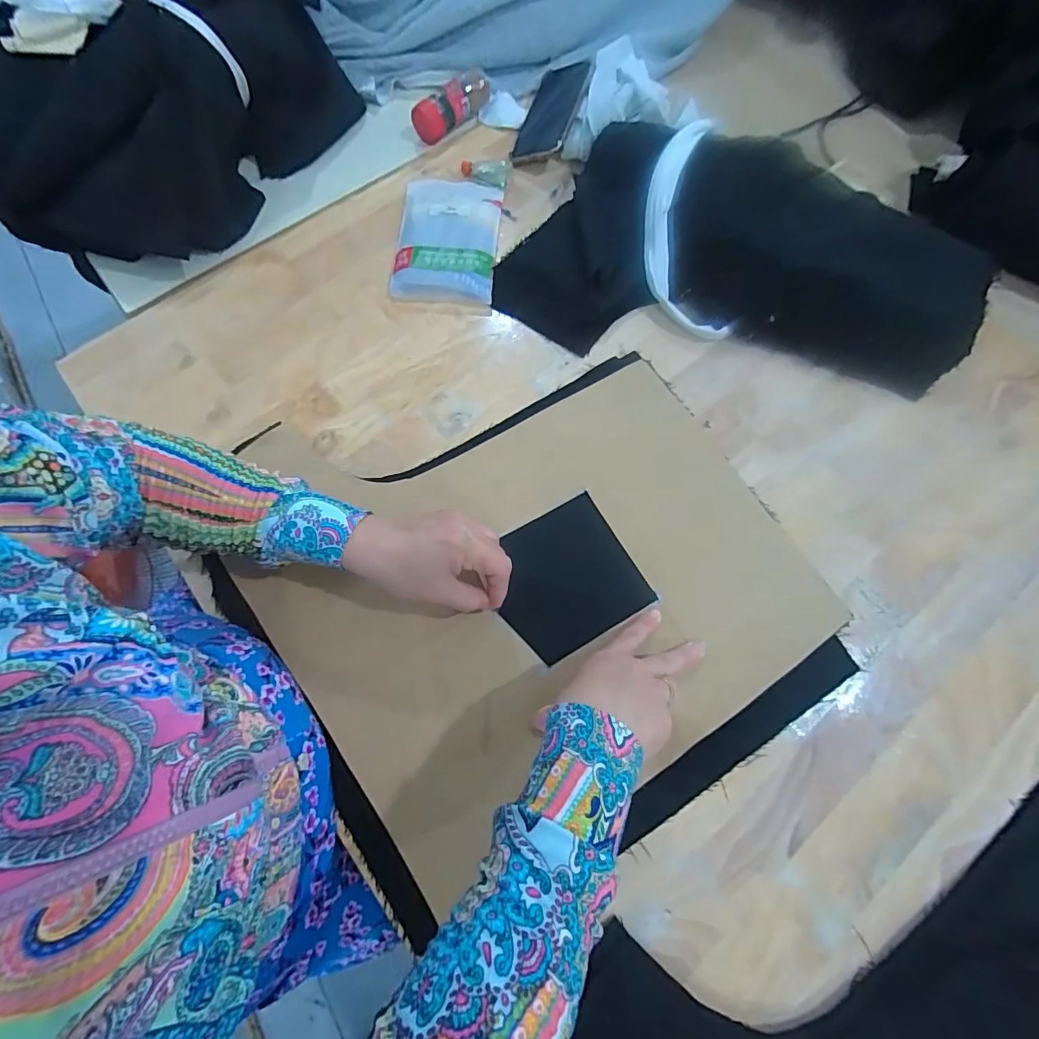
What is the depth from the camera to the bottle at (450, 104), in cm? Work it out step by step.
Opposite edges: (414, 131), (488, 81)
True size parallel to the image plane ~ 11.5 cm
Size in pixels = sqrt((488 - 414)**2 + (131 - 81)**2) = 89 px
Focal length ~ 470 px
Depth = focal length * true size / size in pixels = 470 * 11.5 / 89 = 60.7 cm
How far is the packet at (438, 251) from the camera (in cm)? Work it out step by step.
Opposite edges: (452, 181), (438, 302)
True size parallel to the image plane ~ 14.1 cm
Size in pixels = sqrt((452 - 438)**2 + (302 - 181)**2) = 122 px
Depth = focal length * true size / size in pixels = 470 * 14.1 / 122 = 54.3 cm
